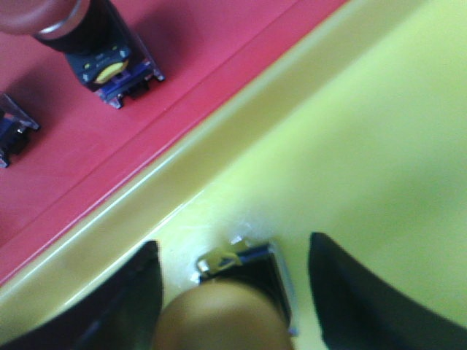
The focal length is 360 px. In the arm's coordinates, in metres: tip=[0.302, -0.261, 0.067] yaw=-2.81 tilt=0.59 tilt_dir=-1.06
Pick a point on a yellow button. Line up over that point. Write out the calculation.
Yellow button: at (115, 68)
Where the gripper would land: (251, 260)
Gap right in the image ≈ -0.053 m
Gap up in the image ≈ 0.081 m
Image right, in the arm's axes = (cos(yaw), sin(yaw)) = (cos(-2.81), sin(-2.81)) = (-0.946, -0.326)
Image up, in the arm's axes = (-sin(yaw), cos(yaw)) = (0.326, -0.946)
Move = gap right × image right + gap up × image up = -0.053 × (-0.946, -0.326) + 0.081 × (0.326, -0.946) = (0.077, -0.059) m
Goal = tip + move = (0.302, -0.261) + (0.077, -0.059) = (0.379, -0.320) m
Length of the move = √(0.077² + (-0.059)²) = 0.097 m
Lined up before the move (within 0.02 m)? 0.097 ≥ 0.02, so no
